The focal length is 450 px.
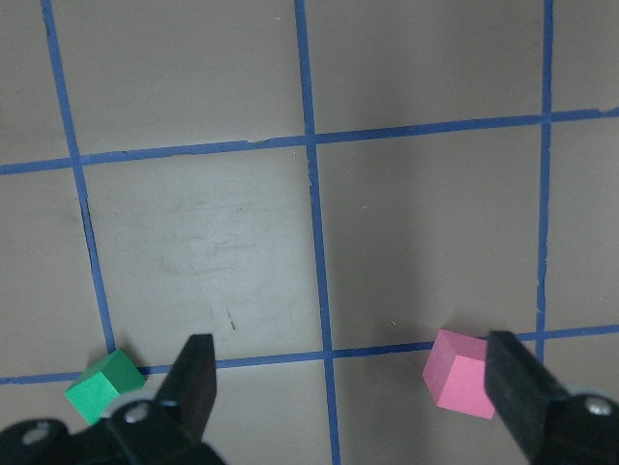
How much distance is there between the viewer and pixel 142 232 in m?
0.47

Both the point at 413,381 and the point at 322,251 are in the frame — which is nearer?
the point at 322,251

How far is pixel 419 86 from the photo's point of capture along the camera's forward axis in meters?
0.45

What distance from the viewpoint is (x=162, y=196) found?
464 mm

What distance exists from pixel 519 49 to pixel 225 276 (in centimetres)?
37.4

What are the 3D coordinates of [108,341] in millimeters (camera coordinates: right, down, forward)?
(-230, 121, 497)

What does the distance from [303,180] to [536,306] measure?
0.29m

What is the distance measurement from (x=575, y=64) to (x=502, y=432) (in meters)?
0.41

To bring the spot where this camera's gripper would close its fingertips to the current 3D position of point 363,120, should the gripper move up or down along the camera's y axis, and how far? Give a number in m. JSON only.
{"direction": "up", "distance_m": 0.149}

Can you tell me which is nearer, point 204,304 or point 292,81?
point 292,81

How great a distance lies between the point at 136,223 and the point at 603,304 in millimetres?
511

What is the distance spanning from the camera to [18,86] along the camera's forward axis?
17.24 inches

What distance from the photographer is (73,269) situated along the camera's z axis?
1.570ft

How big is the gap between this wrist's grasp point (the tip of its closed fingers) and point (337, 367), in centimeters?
36.7

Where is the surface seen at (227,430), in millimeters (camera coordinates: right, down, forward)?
(-104, 231, 523)

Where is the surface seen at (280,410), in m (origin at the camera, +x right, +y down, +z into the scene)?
(-0.043, 0.205, 0.518)

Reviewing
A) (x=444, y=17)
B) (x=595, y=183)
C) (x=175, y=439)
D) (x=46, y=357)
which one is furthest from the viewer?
(x=46, y=357)

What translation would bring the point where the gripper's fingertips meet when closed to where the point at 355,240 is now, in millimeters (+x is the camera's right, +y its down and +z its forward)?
(29, -29, 318)

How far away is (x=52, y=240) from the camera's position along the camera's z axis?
1.547 feet

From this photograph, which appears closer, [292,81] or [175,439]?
[175,439]

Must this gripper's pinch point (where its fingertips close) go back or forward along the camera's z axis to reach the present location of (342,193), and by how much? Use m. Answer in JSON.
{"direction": "forward", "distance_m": 0.307}

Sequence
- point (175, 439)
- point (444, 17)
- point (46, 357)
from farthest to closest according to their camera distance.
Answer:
point (46, 357)
point (444, 17)
point (175, 439)

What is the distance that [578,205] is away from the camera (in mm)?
473

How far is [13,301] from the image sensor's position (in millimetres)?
485

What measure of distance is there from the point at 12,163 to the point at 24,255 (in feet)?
0.32

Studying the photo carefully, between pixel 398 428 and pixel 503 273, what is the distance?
0.706ft

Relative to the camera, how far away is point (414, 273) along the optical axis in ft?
1.59
